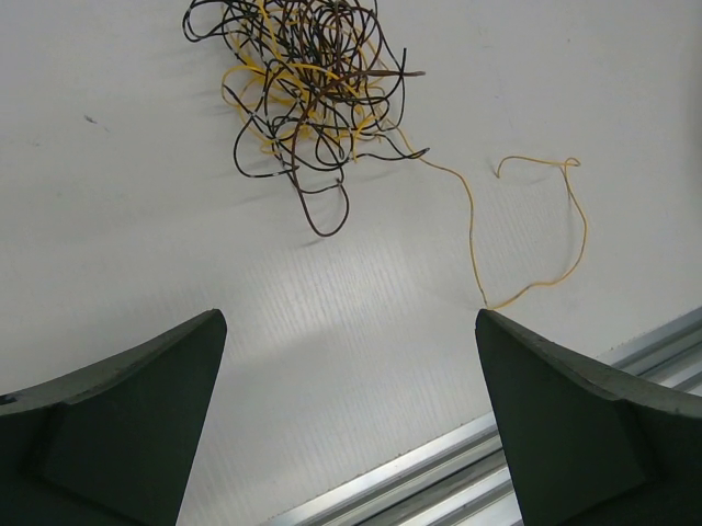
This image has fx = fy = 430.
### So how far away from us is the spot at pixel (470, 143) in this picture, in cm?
Roughly 33 centimeters.

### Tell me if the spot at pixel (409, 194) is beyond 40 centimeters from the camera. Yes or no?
No.

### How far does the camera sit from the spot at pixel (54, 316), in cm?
Roughly 26 centimeters.

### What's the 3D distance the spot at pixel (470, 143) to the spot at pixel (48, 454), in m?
Roughly 0.33 meters.

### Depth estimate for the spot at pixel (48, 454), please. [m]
Roughly 0.07 meters.

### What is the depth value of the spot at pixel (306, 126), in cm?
Roughly 30 centimeters.

